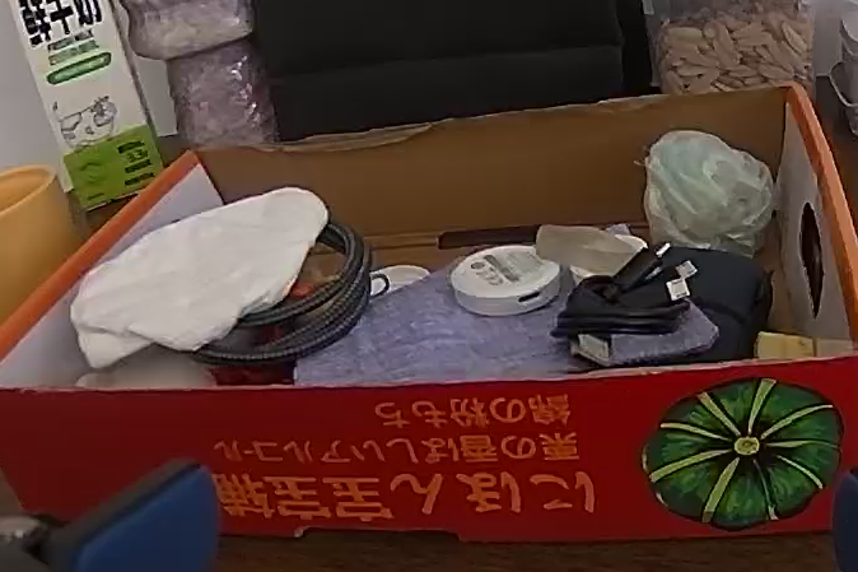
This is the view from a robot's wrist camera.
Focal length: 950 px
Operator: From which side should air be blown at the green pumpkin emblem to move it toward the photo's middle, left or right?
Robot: right
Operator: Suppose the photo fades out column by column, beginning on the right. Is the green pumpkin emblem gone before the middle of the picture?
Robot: yes
